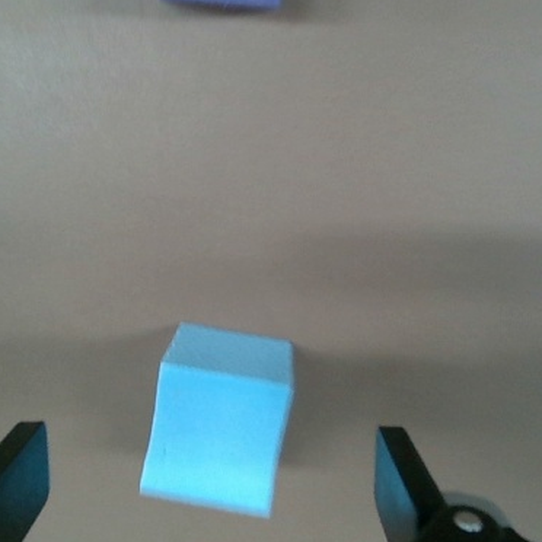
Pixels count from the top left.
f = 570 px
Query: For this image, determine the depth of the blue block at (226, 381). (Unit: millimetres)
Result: About 245 mm
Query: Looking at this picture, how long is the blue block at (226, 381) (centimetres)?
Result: About 8.3 cm
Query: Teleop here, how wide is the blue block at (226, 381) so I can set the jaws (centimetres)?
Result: About 5.7 cm
